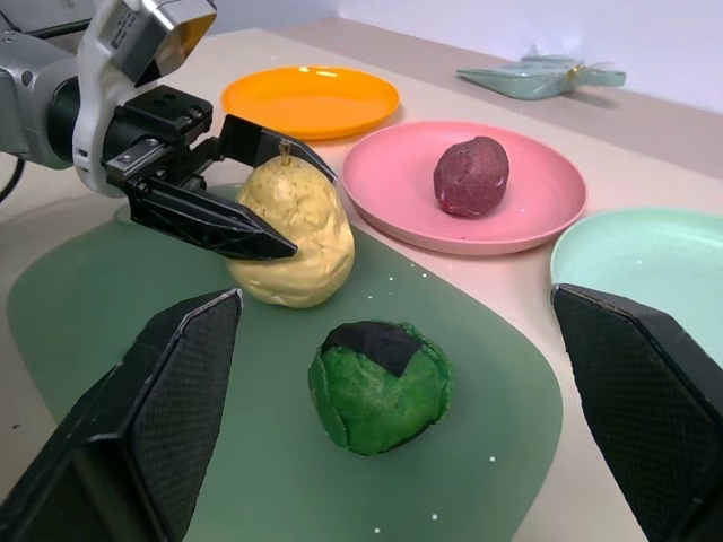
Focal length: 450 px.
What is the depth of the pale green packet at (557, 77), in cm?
53.9
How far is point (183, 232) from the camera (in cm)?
21.7
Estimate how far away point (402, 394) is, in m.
0.17
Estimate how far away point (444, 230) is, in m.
0.32
